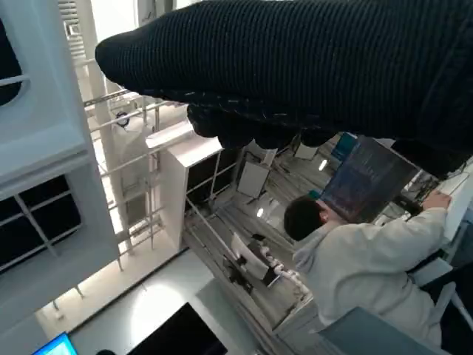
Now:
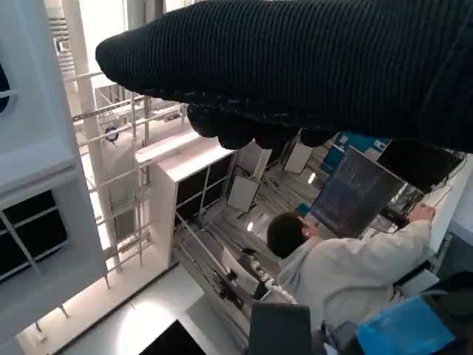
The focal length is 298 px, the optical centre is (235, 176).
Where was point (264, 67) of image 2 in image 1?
on the gripper
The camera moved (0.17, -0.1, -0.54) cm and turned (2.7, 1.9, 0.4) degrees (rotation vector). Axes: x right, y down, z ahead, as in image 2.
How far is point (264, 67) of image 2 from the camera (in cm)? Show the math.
Match in image 1: it moves with the camera, so can't triangulate
Depth by eye ≈ 6.1 cm
